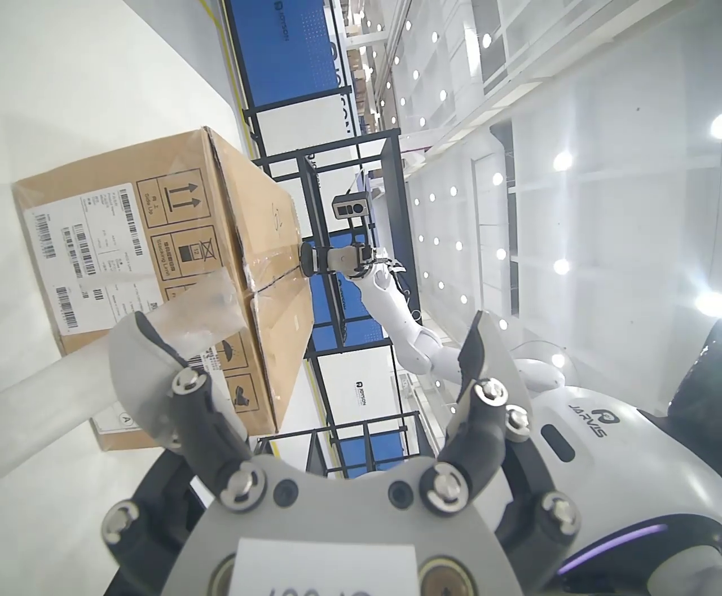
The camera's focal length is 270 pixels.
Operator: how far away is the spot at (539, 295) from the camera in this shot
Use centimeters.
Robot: 485.4 centimeters.
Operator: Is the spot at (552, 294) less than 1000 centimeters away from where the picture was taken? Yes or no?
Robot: Yes.
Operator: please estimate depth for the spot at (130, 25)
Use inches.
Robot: 12.8 inches.
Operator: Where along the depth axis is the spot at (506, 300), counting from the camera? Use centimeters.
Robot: 520.1 centimeters.
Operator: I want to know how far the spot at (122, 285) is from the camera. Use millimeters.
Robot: 194 millimeters.
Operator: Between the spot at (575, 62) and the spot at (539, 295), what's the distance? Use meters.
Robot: 3.574 meters.
